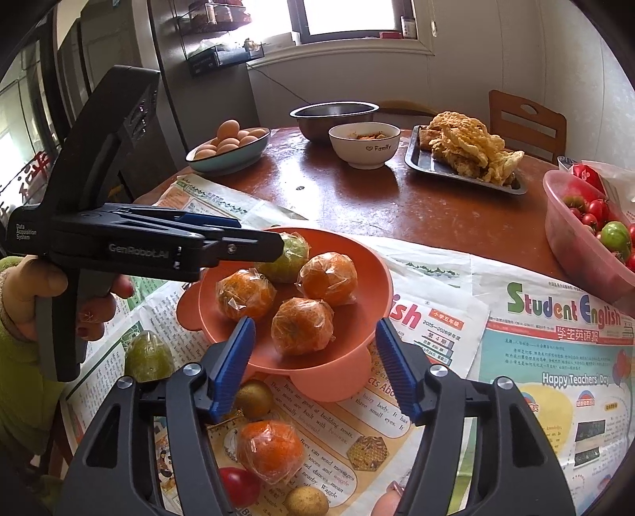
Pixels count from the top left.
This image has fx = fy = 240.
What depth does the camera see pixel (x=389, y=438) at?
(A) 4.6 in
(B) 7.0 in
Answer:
A
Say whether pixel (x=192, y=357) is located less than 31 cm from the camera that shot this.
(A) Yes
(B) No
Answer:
A
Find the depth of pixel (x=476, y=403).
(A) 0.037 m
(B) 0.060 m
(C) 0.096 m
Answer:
B
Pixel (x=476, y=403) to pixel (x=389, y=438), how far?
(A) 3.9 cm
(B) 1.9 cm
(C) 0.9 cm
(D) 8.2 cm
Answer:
D
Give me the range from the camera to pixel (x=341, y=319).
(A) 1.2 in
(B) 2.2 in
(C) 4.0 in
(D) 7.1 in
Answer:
D
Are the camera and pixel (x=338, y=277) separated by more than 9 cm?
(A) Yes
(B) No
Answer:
A
